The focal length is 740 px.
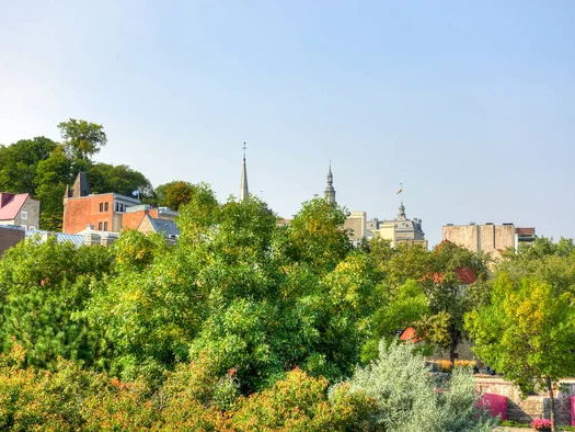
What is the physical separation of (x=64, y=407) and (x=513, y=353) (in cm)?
2342

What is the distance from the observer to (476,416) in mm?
20598

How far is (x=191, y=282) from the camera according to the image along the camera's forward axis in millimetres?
22692

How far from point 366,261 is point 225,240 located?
4.62 m

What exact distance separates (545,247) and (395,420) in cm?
4491

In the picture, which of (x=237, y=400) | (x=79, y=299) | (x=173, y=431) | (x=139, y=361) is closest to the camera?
(x=173, y=431)

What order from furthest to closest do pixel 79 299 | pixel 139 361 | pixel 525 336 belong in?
1. pixel 525 336
2. pixel 79 299
3. pixel 139 361

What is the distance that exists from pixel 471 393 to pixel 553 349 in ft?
50.7

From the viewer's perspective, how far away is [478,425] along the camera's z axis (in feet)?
62.8

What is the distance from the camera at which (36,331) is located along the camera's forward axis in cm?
2509

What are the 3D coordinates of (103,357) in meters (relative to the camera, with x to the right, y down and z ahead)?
(-6.01, 4.63, 24.26)

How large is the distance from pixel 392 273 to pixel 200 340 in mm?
32559

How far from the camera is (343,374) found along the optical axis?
2352 cm

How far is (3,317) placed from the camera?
27.4 meters

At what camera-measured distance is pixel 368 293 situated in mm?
23447

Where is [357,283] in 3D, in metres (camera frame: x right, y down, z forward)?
(2.14, 2.06, 22.76)

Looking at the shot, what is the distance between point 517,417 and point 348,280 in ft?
61.8

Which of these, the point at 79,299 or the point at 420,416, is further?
the point at 79,299

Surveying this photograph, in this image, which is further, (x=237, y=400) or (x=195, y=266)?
(x=195, y=266)

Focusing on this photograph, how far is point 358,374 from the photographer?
20347 millimetres

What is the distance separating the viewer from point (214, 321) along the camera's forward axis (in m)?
21.4

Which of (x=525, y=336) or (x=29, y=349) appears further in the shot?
(x=525, y=336)

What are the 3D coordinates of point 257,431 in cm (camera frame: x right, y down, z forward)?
(-68, 495, 1713)
